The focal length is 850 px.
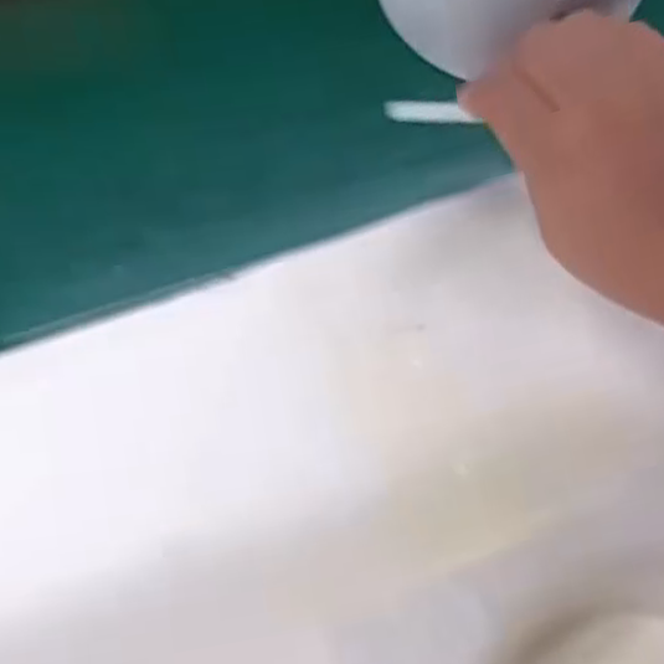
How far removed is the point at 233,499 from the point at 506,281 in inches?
5.55

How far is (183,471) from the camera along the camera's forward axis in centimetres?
33.0

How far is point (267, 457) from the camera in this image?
1.086 ft

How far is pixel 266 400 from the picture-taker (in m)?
0.346

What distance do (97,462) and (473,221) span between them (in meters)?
0.183

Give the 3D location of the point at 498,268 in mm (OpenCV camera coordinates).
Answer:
(71, -26, 356)

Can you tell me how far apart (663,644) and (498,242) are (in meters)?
0.177

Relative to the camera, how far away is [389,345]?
0.353m

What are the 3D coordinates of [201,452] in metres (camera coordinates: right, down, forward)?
(-0.049, 0.048, 0.334)

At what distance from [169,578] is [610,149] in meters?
0.205

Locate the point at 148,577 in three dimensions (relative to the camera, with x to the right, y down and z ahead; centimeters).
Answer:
(-6.2, 8.5, 29.5)

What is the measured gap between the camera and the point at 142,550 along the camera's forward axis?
304 millimetres

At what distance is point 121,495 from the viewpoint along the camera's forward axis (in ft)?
1.055

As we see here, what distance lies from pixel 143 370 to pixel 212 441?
0.145 feet

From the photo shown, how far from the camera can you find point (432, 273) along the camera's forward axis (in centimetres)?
36.4

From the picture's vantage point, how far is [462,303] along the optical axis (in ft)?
1.163

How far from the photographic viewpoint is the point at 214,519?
0.314 m
